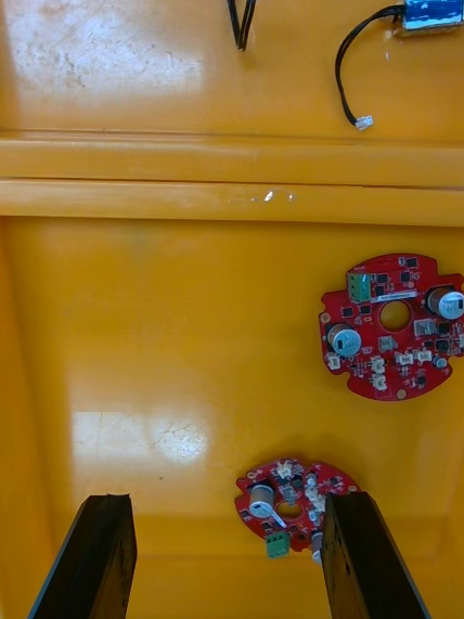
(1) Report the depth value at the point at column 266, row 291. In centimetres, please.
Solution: Around 25.5 cm.
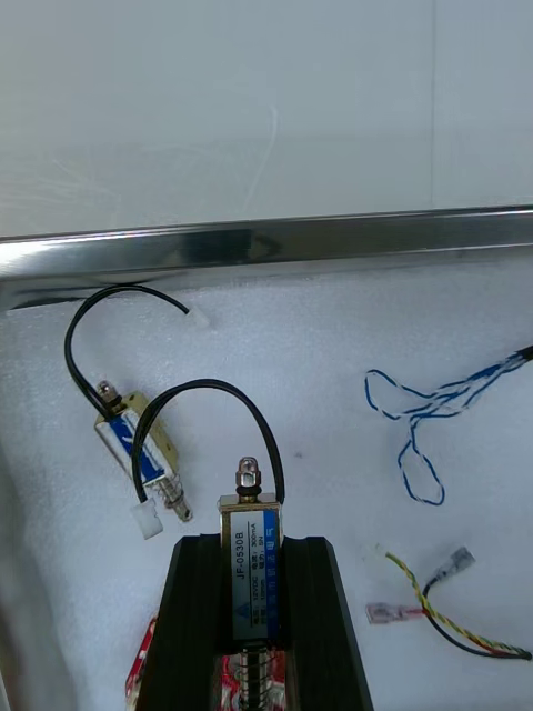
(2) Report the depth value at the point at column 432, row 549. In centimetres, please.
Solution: Around 18.5 cm.
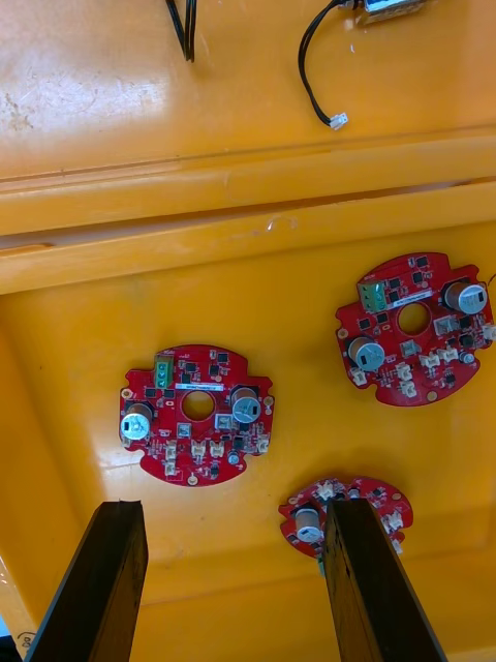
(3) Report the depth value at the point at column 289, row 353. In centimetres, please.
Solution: Around 24.2 cm.
